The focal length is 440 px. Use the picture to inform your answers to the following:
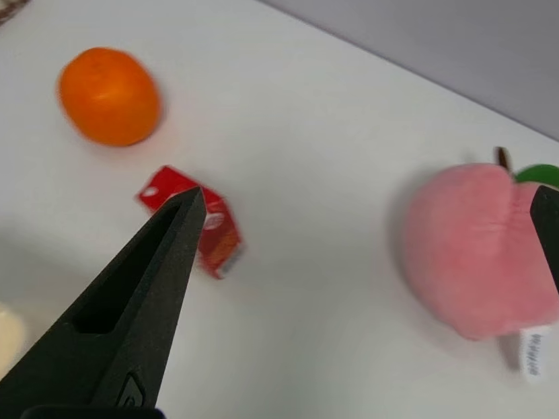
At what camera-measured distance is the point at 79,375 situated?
69 millimetres

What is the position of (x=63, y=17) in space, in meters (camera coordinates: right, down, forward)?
(-0.220, -0.197, 0.478)

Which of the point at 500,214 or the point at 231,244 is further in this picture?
the point at 231,244

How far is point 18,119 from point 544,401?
0.493m

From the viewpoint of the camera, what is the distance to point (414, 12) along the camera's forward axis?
365 millimetres

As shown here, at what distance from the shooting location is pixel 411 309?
322 millimetres

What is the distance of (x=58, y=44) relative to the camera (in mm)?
461

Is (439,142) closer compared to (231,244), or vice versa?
(231,244)

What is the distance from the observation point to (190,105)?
421 mm

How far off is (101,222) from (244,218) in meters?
0.115

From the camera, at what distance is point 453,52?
14.66 inches

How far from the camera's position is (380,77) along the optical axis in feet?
1.384

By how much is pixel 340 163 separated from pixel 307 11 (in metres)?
0.173

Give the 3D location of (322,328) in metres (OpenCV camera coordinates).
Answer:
(0.033, 0.089, 0.321)

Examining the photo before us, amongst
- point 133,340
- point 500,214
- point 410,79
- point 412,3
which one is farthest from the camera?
point 410,79

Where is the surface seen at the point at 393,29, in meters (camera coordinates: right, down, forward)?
(0.105, -0.165, 0.393)

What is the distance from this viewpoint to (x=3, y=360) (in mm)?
323

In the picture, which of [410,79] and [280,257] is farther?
[410,79]

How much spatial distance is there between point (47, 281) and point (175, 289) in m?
0.294

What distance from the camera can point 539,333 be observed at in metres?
0.266

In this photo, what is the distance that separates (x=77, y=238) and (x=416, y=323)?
0.900 feet

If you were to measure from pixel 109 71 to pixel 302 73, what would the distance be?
6.89 inches

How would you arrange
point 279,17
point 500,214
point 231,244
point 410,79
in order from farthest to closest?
1. point 279,17
2. point 410,79
3. point 231,244
4. point 500,214
